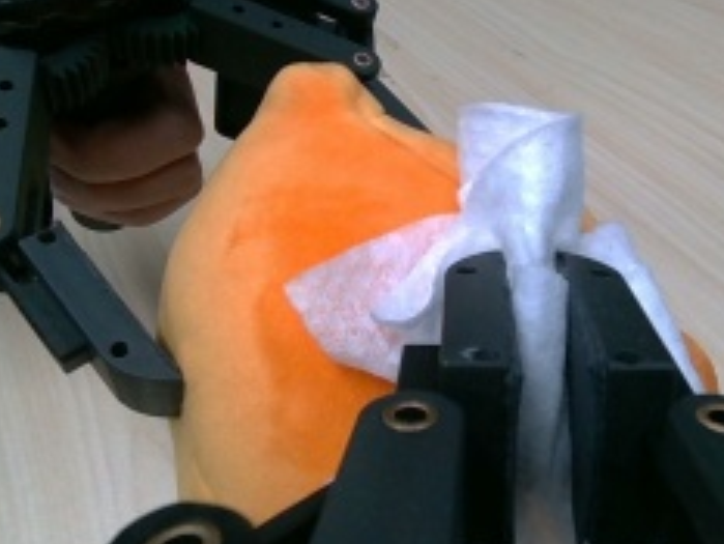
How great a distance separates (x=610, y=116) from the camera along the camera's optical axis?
0.349 meters

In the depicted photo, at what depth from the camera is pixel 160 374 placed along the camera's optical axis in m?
0.120

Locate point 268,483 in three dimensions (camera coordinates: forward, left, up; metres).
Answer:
(0.104, 0.013, -0.031)

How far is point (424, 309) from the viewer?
0.324 feet

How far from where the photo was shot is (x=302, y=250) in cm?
11.9

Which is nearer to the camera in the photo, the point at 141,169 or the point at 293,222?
the point at 293,222

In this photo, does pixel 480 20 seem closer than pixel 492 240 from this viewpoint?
No

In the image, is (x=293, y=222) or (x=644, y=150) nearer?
(x=293, y=222)

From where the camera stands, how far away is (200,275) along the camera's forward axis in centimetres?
12.2

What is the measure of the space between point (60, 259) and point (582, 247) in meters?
0.099

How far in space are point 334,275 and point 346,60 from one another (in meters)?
0.090

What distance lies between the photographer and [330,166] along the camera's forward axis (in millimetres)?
132

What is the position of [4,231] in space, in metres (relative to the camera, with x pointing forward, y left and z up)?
(0.139, 0.067, 0.008)

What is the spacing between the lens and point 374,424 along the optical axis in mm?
66

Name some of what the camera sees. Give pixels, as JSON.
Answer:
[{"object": "white wipe", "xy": [517, 197]}]

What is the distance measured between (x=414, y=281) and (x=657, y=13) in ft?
1.370

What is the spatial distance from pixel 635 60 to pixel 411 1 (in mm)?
170

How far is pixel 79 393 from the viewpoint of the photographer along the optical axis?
0.265 meters
